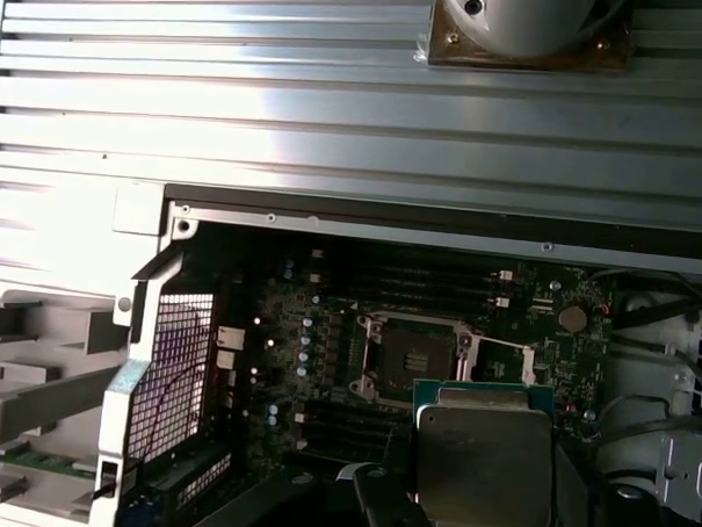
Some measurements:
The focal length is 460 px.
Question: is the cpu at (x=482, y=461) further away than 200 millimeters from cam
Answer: Nope.

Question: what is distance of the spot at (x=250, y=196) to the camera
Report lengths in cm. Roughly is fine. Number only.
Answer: 24

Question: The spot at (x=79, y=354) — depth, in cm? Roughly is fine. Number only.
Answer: 44

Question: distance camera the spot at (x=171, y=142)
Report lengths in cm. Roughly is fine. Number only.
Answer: 44

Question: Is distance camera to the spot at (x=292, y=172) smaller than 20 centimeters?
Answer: Nope.

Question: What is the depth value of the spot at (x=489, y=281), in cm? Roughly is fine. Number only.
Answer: 36

